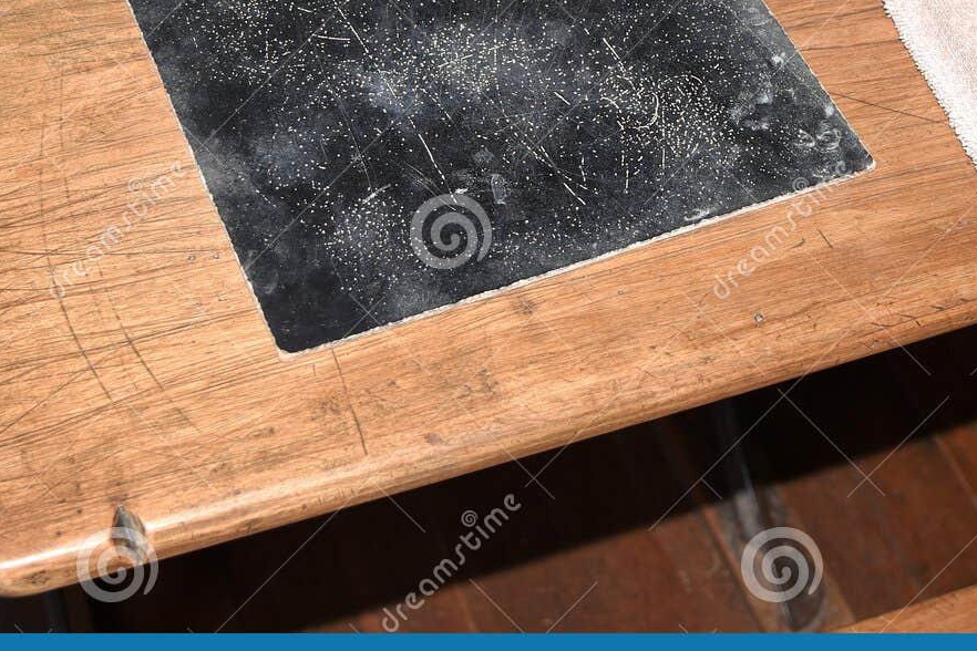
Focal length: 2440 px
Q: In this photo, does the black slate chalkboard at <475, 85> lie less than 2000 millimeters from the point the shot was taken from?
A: yes
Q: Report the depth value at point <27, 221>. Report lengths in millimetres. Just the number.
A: 968
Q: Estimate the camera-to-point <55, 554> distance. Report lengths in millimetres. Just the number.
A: 892
